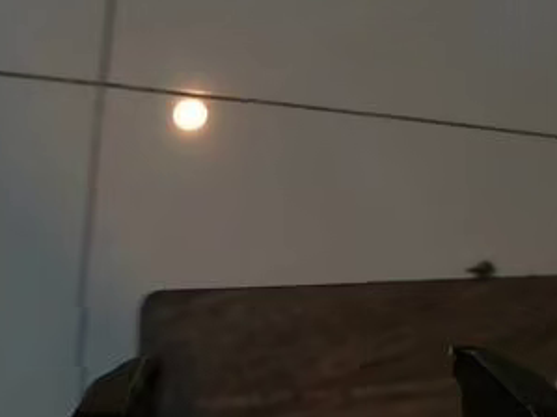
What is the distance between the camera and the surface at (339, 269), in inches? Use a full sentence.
In camera coordinates, the surface at (339, 269) has a depth of 31 in.
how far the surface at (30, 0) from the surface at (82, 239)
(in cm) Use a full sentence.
The estimated distance from the surface at (82, 239) to the surface at (30, 0) is 23 cm.
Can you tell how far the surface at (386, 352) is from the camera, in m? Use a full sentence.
The distance from the camera to the surface at (386, 352) is 0.88 m.
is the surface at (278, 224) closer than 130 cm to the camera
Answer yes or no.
Yes
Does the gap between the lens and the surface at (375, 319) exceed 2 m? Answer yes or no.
No
